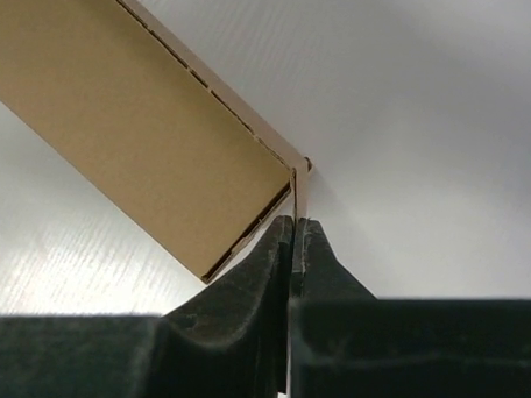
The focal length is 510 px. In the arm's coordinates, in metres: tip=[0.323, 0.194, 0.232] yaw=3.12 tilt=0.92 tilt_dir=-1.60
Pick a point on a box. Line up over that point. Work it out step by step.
Box: at (106, 89)
Going straight down, the gripper lands at: (310, 209)
Gap right in the image ~ -0.074 m
Gap up in the image ~ 0.051 m
Image right, in the arm's axes = (cos(yaw), sin(yaw)) = (cos(3.12), sin(3.12)) = (-1.000, 0.022)
Image up, in the arm's axes = (-sin(yaw), cos(yaw)) = (-0.022, -1.000)
Move = gap right * image right + gap up * image up = -0.074 * (-1.000, 0.022) + 0.051 * (-0.022, -1.000) = (0.073, -0.053) m
New position = tip + move = (0.323, 0.194) + (0.073, -0.053) = (0.396, 0.141) m
Distance to move = sqrt(0.073**2 + (-0.053)**2) = 0.090 m
Lined up to begin with (within 0.02 m)? 0.090 >= 0.02, so no
